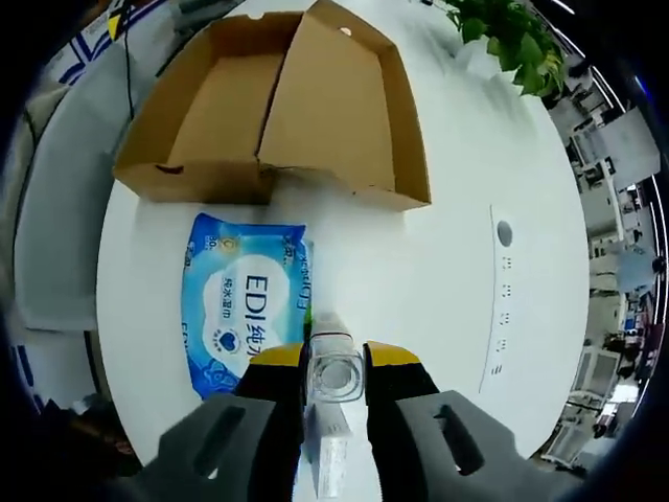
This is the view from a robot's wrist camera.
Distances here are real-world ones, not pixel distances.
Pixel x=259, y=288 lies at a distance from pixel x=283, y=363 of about 9.7 cm.
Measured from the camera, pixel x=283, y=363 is 8.4 cm away.
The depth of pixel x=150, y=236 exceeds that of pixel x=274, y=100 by 5.0 cm.
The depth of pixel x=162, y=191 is 16.7 cm.
